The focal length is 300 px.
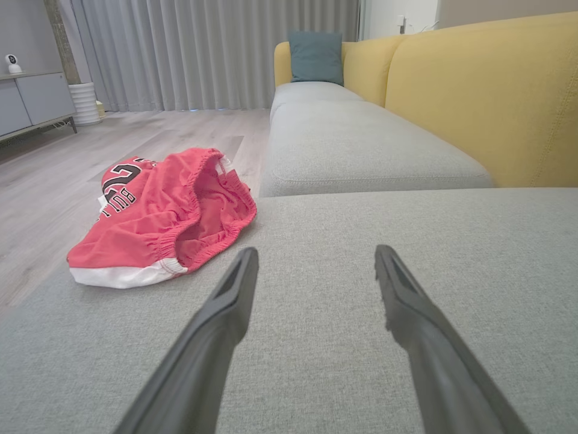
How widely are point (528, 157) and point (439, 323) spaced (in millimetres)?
769

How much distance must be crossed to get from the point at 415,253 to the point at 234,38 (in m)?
3.75

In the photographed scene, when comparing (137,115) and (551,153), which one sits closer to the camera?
(551,153)

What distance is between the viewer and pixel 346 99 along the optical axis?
5.285 feet

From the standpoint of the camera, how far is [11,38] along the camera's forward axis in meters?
2.42

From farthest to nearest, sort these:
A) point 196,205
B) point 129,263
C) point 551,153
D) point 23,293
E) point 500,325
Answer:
point 23,293
point 551,153
point 196,205
point 129,263
point 500,325

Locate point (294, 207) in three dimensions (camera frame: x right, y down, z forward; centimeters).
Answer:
(0.8, -1.4, 44.1)

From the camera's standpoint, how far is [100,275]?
0.29m

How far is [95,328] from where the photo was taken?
0.26 m

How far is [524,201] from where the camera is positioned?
420 millimetres

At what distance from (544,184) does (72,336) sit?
2.831 ft

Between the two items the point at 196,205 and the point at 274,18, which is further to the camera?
the point at 274,18

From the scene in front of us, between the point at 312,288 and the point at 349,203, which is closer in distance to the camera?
the point at 312,288

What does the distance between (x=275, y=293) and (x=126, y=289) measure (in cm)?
15.3

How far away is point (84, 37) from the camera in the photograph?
3359 mm

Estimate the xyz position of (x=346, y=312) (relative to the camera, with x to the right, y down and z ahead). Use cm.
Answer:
(5.0, 8.3, 24.8)

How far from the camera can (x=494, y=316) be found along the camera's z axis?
231 mm

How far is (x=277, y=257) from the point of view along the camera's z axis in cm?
32.5

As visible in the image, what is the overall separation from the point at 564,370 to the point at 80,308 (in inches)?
16.30

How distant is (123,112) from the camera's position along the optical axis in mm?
3681

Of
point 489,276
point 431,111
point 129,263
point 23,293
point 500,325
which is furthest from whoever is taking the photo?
point 431,111

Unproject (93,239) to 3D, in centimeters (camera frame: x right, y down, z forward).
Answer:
(-21.3, 2.4, 33.4)

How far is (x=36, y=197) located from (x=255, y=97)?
2684 mm
